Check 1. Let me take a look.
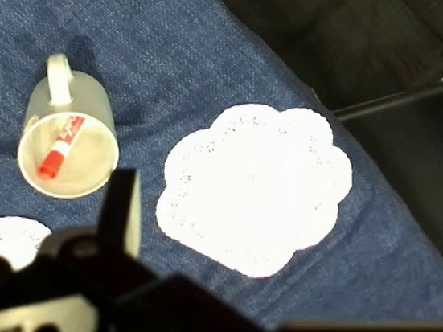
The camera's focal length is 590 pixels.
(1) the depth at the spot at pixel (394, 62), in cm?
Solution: ~162.9 cm
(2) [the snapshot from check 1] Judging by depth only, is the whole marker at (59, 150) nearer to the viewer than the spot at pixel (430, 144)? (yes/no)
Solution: yes
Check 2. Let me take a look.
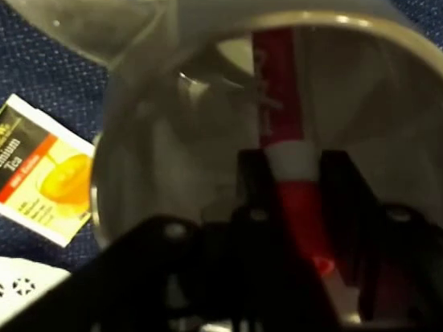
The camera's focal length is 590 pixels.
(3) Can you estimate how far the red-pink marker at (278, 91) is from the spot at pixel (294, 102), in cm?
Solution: ~0.6 cm
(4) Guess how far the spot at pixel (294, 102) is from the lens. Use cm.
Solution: ~16.7 cm
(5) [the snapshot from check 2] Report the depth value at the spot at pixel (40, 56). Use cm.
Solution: ~22.9 cm
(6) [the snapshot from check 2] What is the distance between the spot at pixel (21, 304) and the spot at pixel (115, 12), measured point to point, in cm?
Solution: ~20.9 cm
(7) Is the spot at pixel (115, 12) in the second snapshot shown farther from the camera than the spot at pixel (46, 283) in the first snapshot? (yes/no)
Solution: yes
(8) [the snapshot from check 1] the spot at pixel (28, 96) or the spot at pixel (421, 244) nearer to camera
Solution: the spot at pixel (28, 96)
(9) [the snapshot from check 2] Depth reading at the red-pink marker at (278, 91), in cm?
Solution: ~17.0 cm
